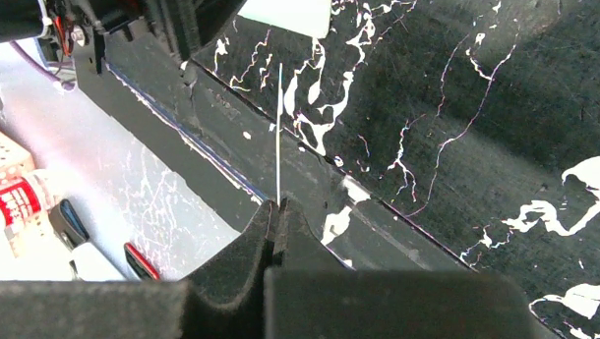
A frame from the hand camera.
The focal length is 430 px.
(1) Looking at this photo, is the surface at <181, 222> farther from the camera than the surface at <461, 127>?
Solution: Yep
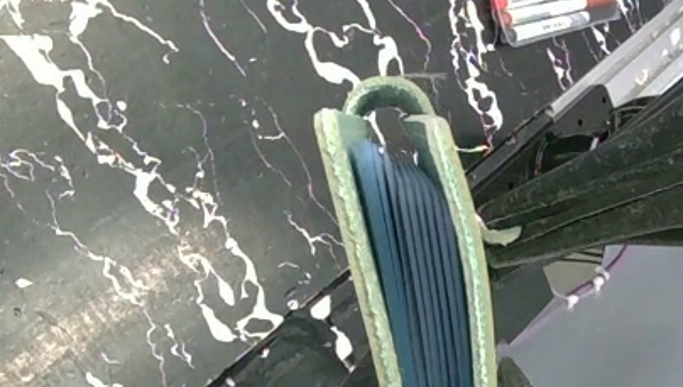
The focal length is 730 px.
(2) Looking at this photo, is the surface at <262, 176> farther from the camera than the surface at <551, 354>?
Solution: Nope
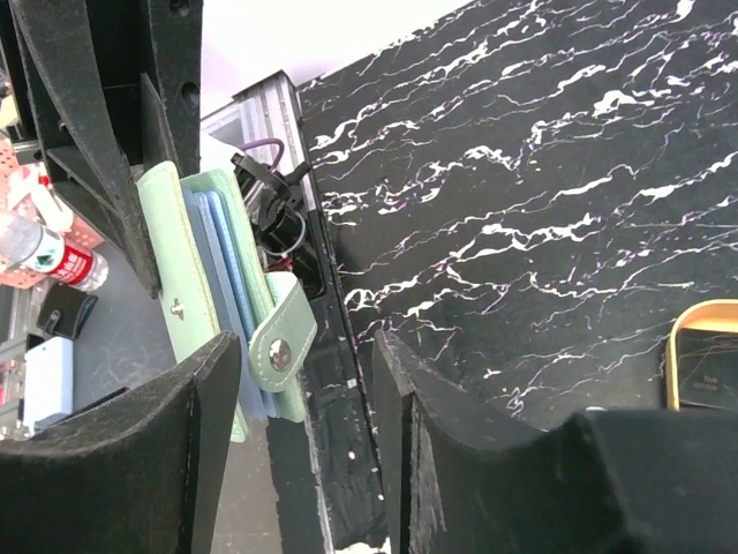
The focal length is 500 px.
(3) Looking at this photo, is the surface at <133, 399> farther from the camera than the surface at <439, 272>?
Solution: Nope
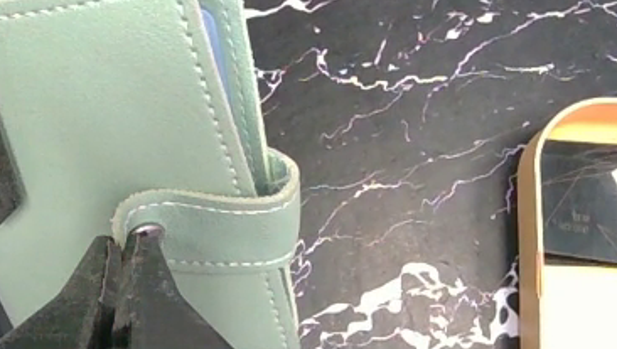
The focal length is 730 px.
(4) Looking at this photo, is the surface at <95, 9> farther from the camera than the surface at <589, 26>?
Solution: Nope
